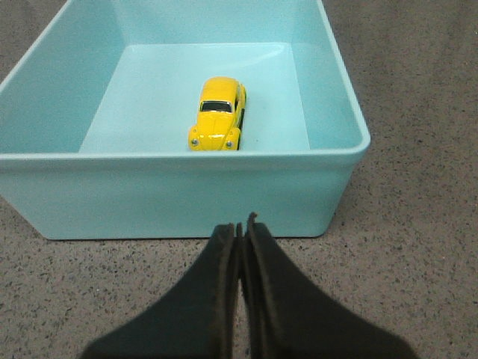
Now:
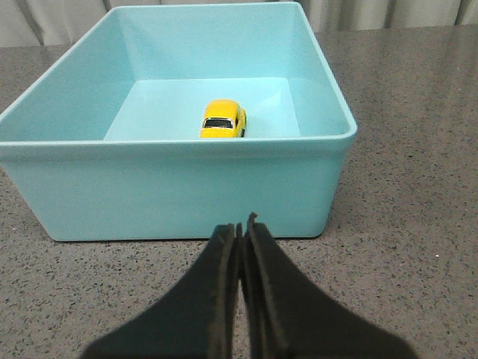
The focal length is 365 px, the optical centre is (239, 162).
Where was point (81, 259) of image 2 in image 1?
[76, 260]
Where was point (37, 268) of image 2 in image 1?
[31, 269]
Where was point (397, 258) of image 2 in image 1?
[402, 260]
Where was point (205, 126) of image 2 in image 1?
[202, 109]
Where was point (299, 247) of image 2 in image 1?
[300, 247]
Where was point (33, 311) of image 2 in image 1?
[29, 317]
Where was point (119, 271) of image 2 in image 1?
[115, 273]
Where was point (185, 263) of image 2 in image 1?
[183, 265]
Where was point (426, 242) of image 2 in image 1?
[432, 242]
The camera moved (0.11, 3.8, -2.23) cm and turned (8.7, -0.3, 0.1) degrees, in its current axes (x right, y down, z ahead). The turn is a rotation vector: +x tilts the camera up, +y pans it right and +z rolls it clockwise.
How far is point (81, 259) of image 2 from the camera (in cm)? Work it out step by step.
In image 1: (76, 260)
Lens distortion: small
With the camera's turn undone = (76, 260) rotated by (-8.7, 0.3, -0.1) degrees = (70, 322)
Disparity in y = 322 - 259 = 63 px
Pixels from centre = 322 - 162 = 160 px
Depth = (focal length * move down - pixels from centre * move ahead) / disparity = (365 * 3.8 - 160 * (-2.23)) / 63 = (1387 - (-356.8)) / 63 = 1743.8 / 63 = 27.7 cm
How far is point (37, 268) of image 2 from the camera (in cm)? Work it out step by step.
In image 1: (31, 269)
Lens distortion: small
With the camera's turn undone = (31, 269) rotated by (-8.7, 0.3, -0.1) degrees = (22, 332)
Disparity in y = 332 - 268 = 64 px
Pixels from centre = 332 - 162 = 170 px
Depth = (focal length * move down - pixels from centre * move ahead) / disparity = (365 * 3.8 - 170 * (-2.23)) / 64 = (1387 - (-379.1)) / 64 = 1766.1 / 64 = 27.6 cm
